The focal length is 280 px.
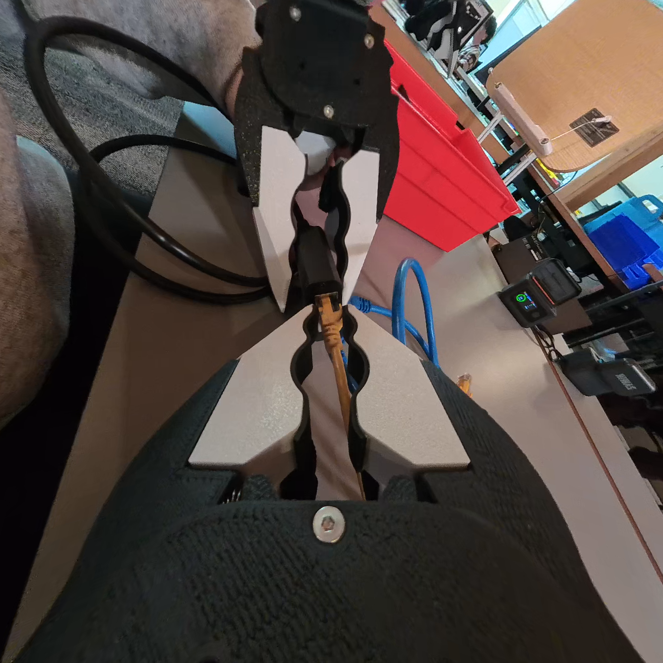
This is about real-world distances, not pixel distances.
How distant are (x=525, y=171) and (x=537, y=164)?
33.8 centimetres

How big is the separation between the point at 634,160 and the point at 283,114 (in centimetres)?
321.9

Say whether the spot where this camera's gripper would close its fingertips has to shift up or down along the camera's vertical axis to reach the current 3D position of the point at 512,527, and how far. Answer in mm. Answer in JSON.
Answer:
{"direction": "down", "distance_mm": 51}

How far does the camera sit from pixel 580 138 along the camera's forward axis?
506mm

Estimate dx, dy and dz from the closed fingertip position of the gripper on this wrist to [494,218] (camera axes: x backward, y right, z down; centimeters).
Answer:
(-21.5, 21.6, -13.7)

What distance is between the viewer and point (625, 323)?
1.545 m

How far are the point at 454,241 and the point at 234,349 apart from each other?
1.218ft

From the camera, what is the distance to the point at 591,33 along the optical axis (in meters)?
0.525

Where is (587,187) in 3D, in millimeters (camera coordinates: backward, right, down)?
(-2259, 2080, -1171)

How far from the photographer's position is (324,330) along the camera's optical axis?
0.143 m

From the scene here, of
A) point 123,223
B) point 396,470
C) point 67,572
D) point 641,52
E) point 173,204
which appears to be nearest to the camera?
point 396,470

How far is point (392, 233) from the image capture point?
353mm

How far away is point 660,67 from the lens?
0.456 m

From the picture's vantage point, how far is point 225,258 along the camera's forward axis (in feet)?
0.606

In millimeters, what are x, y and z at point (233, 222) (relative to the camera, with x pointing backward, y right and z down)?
(-204, -72, -80)

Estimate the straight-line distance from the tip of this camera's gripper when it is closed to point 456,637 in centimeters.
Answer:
12.9

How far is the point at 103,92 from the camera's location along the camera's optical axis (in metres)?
1.030

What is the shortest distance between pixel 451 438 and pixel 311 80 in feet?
0.591

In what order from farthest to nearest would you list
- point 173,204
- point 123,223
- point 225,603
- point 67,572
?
point 173,204
point 123,223
point 67,572
point 225,603

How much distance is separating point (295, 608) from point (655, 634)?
476 mm

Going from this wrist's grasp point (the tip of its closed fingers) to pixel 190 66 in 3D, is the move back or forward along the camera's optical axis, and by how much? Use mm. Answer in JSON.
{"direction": "forward", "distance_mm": 31}

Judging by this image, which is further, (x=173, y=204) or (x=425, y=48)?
(x=425, y=48)

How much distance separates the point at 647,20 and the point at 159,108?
148.4 cm

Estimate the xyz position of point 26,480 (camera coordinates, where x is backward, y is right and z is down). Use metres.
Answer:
(-0.101, -0.111, 0.054)

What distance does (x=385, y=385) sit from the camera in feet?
0.280

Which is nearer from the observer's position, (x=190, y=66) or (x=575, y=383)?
(x=190, y=66)
